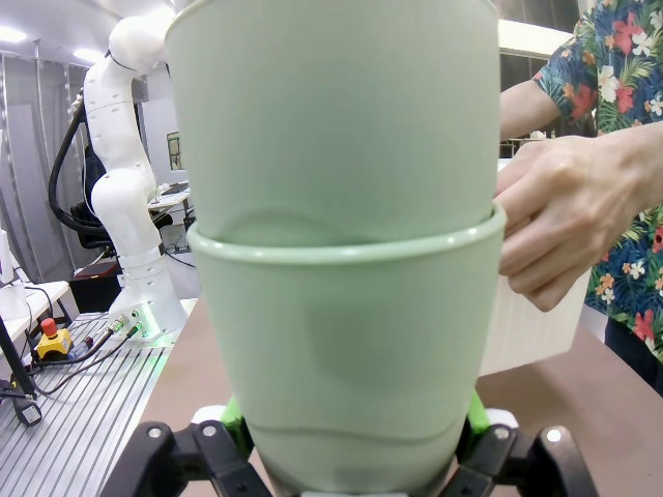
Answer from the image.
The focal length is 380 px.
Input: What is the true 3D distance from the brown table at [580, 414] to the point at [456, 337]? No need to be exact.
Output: Straight line: 37 cm.
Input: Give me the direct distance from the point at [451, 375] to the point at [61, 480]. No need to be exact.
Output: Somewhere around 65 cm.
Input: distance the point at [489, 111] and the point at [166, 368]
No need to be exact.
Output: Looks like 53 cm.
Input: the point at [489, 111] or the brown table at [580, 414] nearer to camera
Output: The nearer one is the point at [489, 111].
